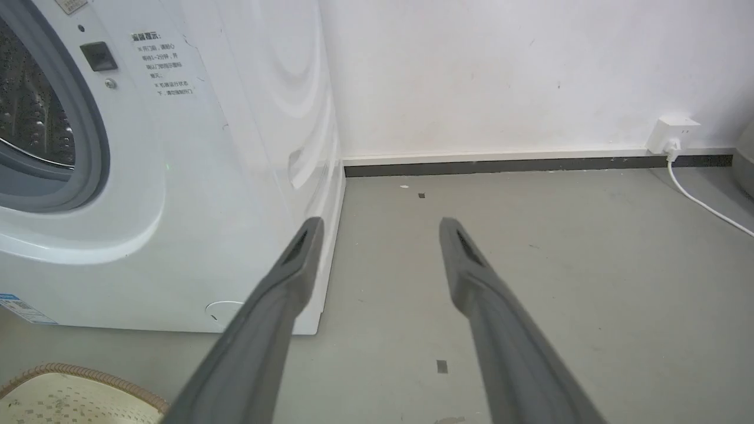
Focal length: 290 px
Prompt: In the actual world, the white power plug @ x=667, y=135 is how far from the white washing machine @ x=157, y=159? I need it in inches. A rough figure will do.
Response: 43

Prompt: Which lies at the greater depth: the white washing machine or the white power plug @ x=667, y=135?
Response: white power plug

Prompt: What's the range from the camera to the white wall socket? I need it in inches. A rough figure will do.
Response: 29

